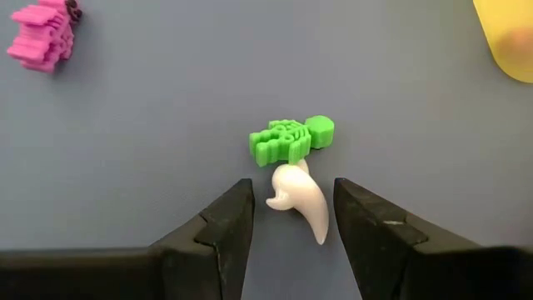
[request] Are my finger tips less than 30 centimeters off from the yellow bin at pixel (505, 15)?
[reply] Yes
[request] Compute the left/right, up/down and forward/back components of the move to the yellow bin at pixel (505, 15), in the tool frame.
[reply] Right: 10.2 centimeters / up: 7.0 centimeters / forward: 4.6 centimeters
